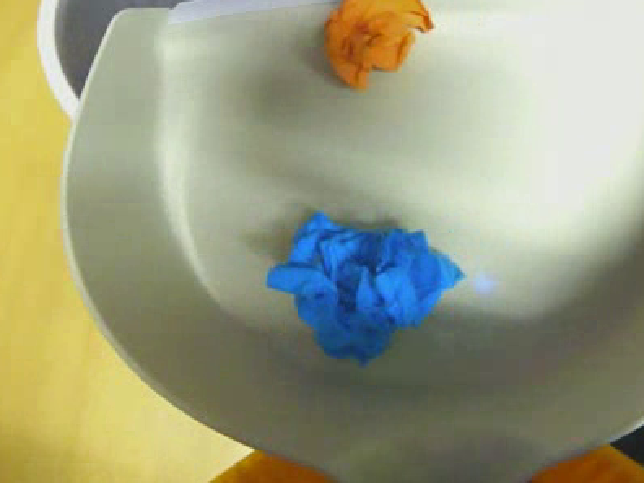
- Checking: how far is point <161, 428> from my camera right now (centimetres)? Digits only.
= 50.1
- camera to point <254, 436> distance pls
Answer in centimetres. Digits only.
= 12.1
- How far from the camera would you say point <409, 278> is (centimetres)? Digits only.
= 15.0
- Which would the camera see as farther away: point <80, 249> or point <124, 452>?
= point <124, 452>
